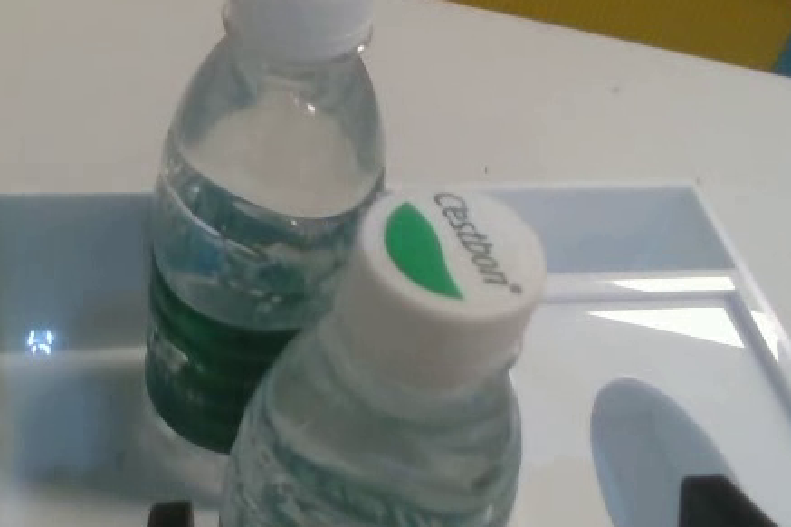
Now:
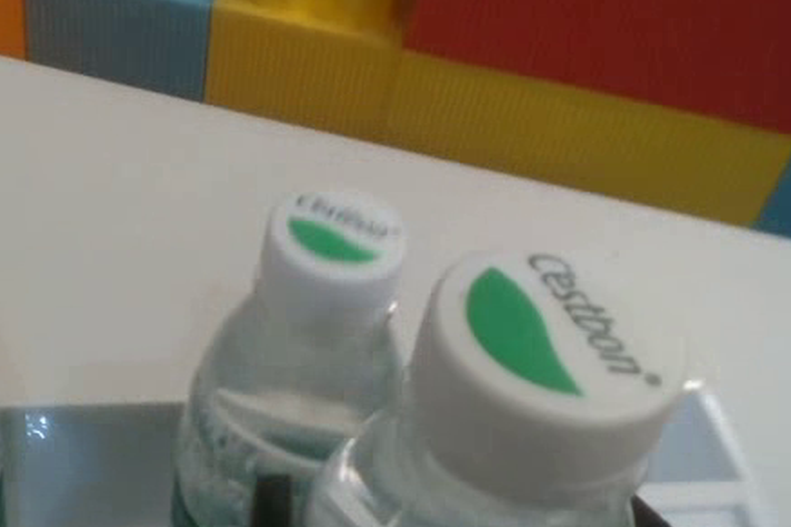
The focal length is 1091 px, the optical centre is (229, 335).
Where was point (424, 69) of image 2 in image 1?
out of view
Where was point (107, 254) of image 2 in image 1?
[95, 88]
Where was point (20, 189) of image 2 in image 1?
[6, 24]
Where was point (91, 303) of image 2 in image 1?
[77, 134]
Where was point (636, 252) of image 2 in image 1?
[639, 92]
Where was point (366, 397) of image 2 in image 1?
[340, 144]
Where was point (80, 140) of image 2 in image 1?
out of view
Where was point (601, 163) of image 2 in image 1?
[611, 33]
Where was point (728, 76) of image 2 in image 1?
out of view
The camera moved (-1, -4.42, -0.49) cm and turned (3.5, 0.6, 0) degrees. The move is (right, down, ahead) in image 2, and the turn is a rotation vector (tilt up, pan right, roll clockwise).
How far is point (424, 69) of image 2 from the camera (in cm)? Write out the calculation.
Match in image 1: out of view, so can't triangulate
Depth by eye ≈ 84.7 cm
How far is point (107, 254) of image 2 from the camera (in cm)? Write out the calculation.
Match in image 1: (95, 88)
Lens distortion: small
With the camera's turn undone = (95, 88) rotated by (-3.5, -0.6, 0) degrees = (85, 157)
Disparity in y = 157 − 254 = -97 px
Pixels from centre = 157 − 335 = -178 px
Depth = (focal length × move down − pixels from centre × move ahead) ÷ disparity = (1091 × (-4.42) − (-178) × (-0.49)) ÷ (-97) = (-4822.22 − 87.22) ÷ (-97) = -4909.44 ÷ (-97) = 50.6 cm
